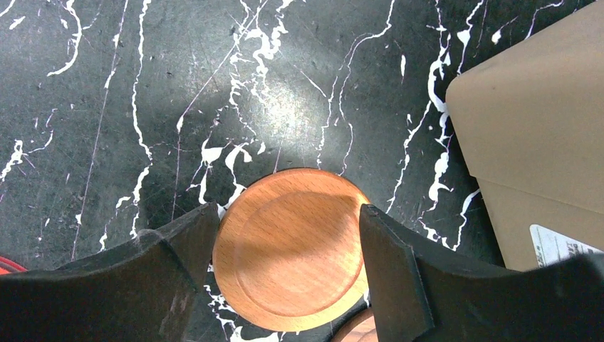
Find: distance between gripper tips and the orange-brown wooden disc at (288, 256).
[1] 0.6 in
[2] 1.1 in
[2] 1.1 in

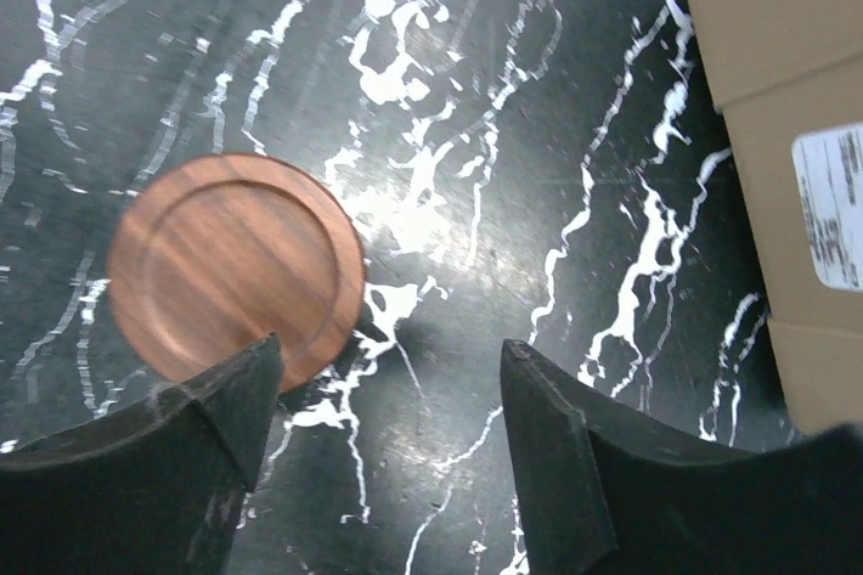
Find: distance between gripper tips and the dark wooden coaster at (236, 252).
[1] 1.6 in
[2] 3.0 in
[2] 3.0 in

